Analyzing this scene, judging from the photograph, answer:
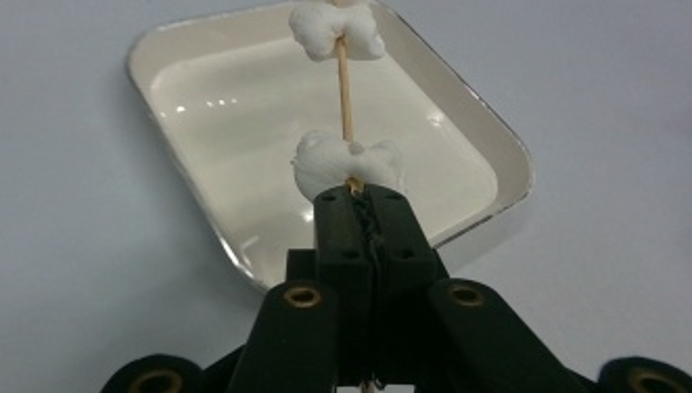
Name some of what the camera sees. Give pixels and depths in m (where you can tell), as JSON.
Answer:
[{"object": "white square dish", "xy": [454, 116], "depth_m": 0.241}, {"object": "thin wooden skewer", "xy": [343, 84]}]

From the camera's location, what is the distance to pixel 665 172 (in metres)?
0.272

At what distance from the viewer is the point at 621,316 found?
20.5 centimetres

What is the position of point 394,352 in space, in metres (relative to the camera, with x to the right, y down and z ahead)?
(0.008, 0.026, 0.077)

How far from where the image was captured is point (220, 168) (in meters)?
0.191

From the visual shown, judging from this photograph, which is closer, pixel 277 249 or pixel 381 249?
pixel 381 249

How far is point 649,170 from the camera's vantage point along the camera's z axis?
0.883ft

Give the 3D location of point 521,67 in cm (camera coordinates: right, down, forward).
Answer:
(11.0, -8.1, 29.5)

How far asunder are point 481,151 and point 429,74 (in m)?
0.051

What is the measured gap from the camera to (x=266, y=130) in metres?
0.209

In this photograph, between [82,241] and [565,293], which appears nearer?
[82,241]

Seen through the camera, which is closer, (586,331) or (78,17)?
(586,331)

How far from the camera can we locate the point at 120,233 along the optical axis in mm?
164

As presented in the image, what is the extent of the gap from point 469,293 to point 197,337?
10.9cm

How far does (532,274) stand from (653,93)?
198 mm

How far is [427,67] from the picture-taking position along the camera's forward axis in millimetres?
248

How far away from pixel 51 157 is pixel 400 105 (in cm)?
16.5

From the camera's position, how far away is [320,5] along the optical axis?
143 millimetres
